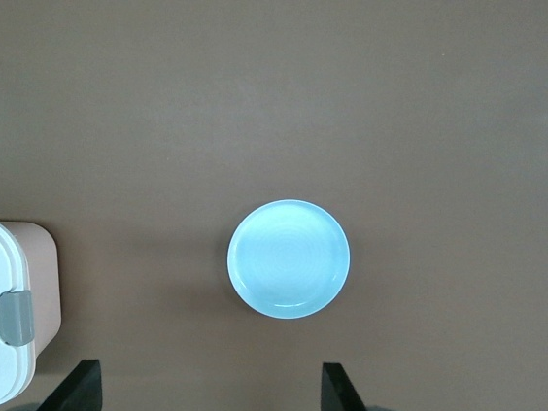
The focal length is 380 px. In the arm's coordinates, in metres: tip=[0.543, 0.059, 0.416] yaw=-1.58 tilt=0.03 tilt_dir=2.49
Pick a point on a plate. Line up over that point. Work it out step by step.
Plate: at (288, 261)
Spot straight below the gripper: (233, 237)
Gap right in the image ≈ 0.082 m
Gap up in the image ≈ -0.041 m
Image right, in the arm's axes = (cos(yaw), sin(yaw)) = (cos(-1.58), sin(-1.58)) = (-0.009, -1.000)
Image up, in the arm's axes = (-sin(yaw), cos(yaw)) = (1.000, -0.009)
Move = gap right · image right + gap up · image up = 0.082 · (-0.009, -1.000) + (-0.041) · (1.000, -0.009) = (-0.042, -0.082) m
New position = tip + move = (0.543, 0.059) + (-0.042, -0.082) = (0.501, -0.023) m
Distance to move = √((-0.042)² + (-0.082)²) = 0.092 m
Lined up before the move (within 0.02 m)? 0.092 ≥ 0.02, so no
